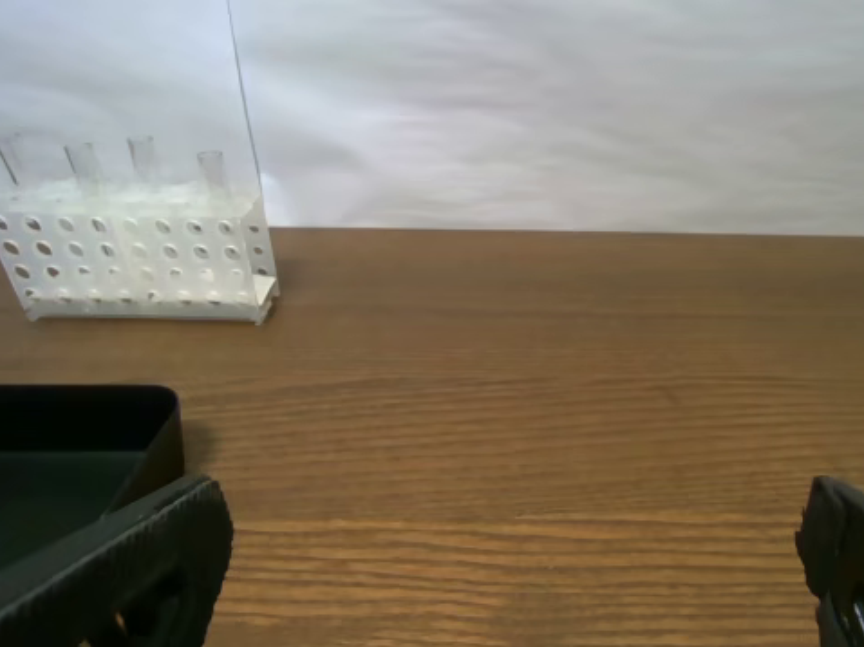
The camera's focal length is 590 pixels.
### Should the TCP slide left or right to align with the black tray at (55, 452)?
left

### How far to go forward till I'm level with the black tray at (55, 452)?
14.9 centimetres

